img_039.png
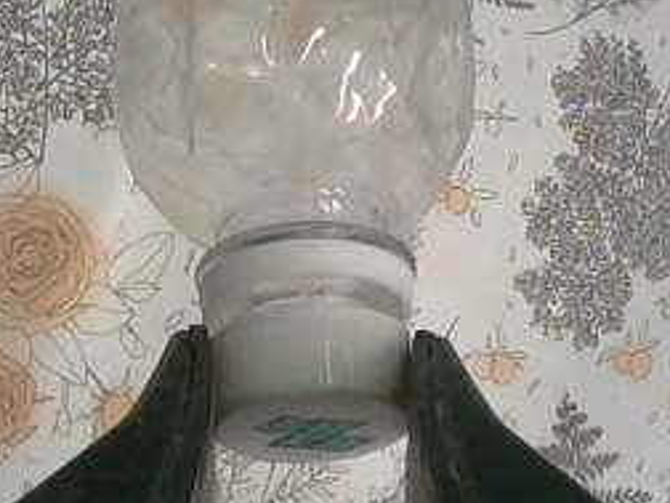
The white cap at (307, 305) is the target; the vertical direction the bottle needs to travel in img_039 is down.
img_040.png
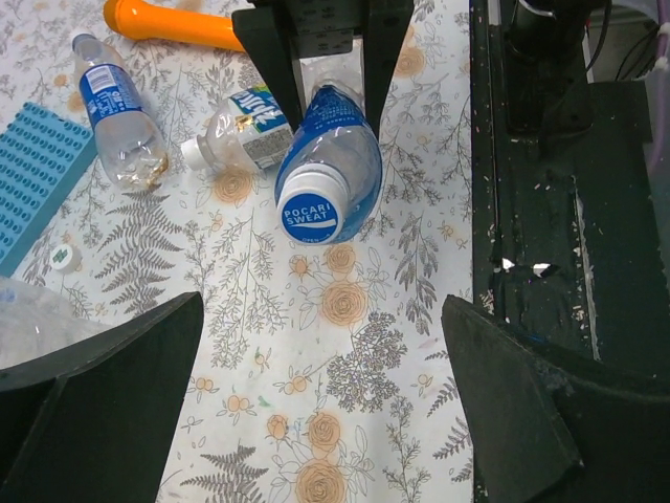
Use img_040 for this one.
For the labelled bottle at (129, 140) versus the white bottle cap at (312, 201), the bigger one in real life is the labelled bottle.
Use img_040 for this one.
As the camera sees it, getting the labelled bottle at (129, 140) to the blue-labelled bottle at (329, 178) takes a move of 7.8 inches to the right, 3.2 inches down and 9.0 inches back.
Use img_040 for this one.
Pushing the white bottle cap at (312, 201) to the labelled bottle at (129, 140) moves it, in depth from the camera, farther
